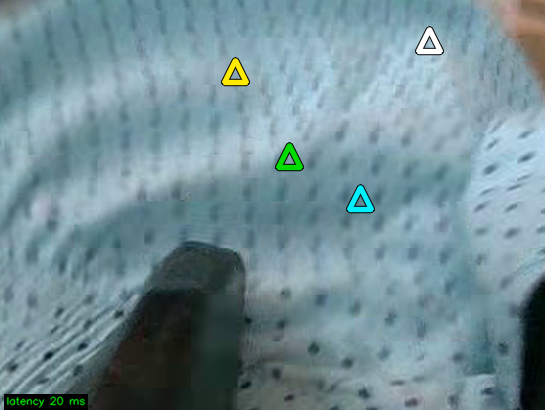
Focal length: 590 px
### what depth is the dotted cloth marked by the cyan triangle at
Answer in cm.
Roughly 11 cm.

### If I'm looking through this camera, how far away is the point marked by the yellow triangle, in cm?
Roughly 13 cm from the viewpoint.

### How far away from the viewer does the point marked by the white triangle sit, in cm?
Around 13 cm.

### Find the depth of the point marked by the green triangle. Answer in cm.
Estimated at 11 cm.

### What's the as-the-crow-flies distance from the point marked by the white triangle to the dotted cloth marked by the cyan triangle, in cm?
About 5 cm, straight-line.

